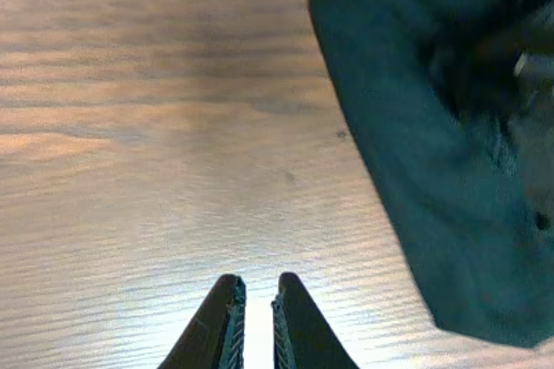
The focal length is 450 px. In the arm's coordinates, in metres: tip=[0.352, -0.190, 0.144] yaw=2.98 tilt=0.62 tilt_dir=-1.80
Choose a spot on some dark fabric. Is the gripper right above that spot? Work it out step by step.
Dark fabric: pixel (516, 284)
Spot straight below the gripper: (236, 244)
Gap right in the image: about 0.155 m
Gap up in the image: about -0.020 m
Image right, in the arm's axes = (cos(yaw), sin(yaw)) = (cos(2.98), sin(2.98)) = (-0.987, 0.161)
Image up, in the arm's axes = (-sin(yaw), cos(yaw)) = (-0.161, -0.987)
Move = gap right * image right + gap up * image up = 0.155 * (-0.987, 0.161) + (-0.020) * (-0.161, -0.987) = (-0.150, 0.045) m
Goal = tip + move = (0.352, -0.190) + (-0.150, 0.045) = (0.202, -0.145) m
Length of the move = sqrt((-0.150)^2 + 0.045^2) = 0.157 m
Lined up (within 0.02 m)? 0.157 >= 0.02, so no
